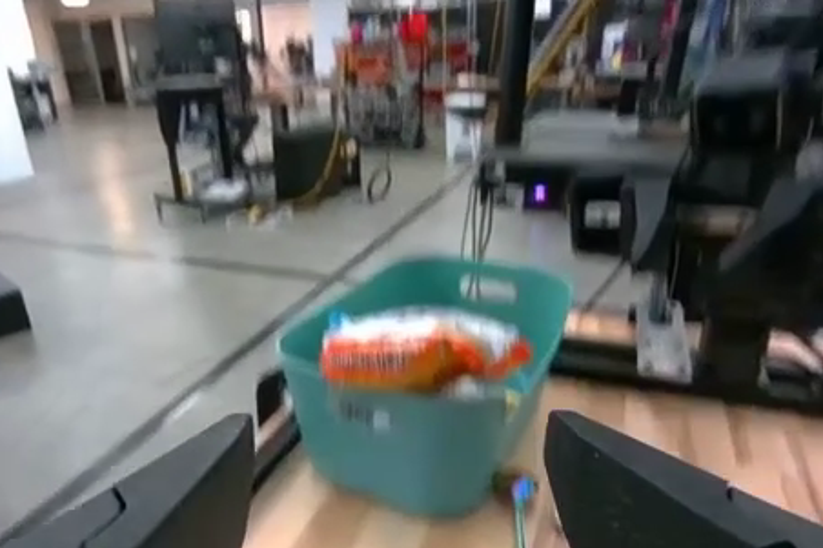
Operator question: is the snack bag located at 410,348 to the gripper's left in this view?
No
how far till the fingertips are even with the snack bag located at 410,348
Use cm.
I'd say 23.7 cm.
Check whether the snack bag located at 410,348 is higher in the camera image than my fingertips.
Yes.
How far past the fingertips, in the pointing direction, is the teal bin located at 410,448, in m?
Looks like 0.263 m.
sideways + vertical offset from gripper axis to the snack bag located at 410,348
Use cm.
Move 2.6 cm to the right and 7.5 cm down.
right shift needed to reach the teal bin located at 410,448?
Yes
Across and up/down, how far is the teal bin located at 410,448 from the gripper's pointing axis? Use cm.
To line the gripper up with the teal bin located at 410,448 in its own frame, it should move 3.1 cm to the right and 16.0 cm down.
